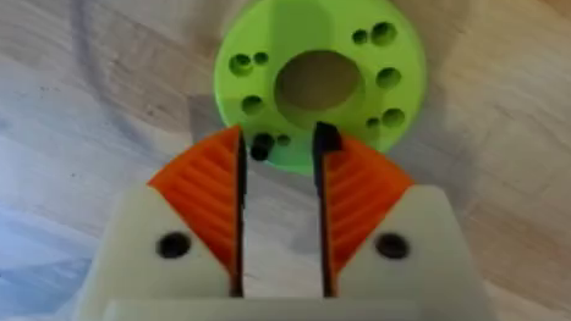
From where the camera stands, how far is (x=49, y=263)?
275 mm

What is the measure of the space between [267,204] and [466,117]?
0.371 feet

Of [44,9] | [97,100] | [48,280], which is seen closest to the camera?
[44,9]

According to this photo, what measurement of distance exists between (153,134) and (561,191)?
219mm

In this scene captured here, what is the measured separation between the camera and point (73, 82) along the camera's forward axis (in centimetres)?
21.0

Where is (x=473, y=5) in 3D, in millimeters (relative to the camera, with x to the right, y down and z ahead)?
(81, -67, 192)

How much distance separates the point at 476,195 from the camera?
24.8 cm

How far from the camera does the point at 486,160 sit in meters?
0.23

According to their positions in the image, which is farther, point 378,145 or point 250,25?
point 378,145

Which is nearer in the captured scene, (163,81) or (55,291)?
(163,81)

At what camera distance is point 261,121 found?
0.21 m

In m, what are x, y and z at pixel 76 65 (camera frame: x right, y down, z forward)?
(-0.098, -0.045, 0.205)

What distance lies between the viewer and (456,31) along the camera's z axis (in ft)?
0.65

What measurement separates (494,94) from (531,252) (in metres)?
0.11

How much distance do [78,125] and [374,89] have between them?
0.484 ft

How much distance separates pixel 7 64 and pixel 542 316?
0.35 m

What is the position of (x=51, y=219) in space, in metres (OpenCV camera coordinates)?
(-0.135, 0.034, 0.256)

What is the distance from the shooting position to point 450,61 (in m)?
0.21

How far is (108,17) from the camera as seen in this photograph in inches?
7.61

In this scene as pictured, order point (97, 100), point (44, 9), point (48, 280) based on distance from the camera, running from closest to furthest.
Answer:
point (44, 9), point (97, 100), point (48, 280)

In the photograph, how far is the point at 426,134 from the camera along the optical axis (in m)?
0.23

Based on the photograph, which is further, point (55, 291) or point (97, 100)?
point (55, 291)
